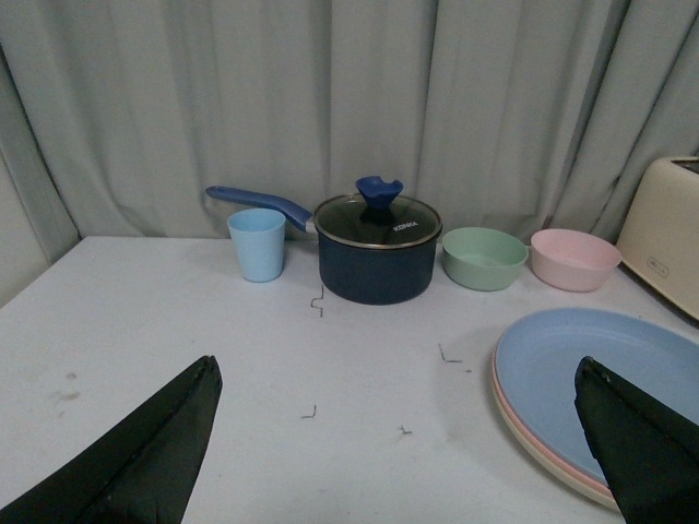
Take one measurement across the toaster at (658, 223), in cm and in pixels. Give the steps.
Actual size ≈ 18.0 cm
Opposite edges: (658, 159), (658, 290)
Size in pixels = 290 − 159 = 131 px
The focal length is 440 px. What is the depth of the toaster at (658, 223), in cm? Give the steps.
Distance from the camera = focal length × actual size / size in pixels = 440 × 18.0 / 131 = 60.5 cm
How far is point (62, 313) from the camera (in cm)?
54.1
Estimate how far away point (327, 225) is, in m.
0.547
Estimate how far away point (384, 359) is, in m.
0.477
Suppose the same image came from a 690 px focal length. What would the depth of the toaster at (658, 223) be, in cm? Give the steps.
Distance from the camera = focal length × actual size / size in pixels = 690 × 18.0 / 131 = 94.8 cm
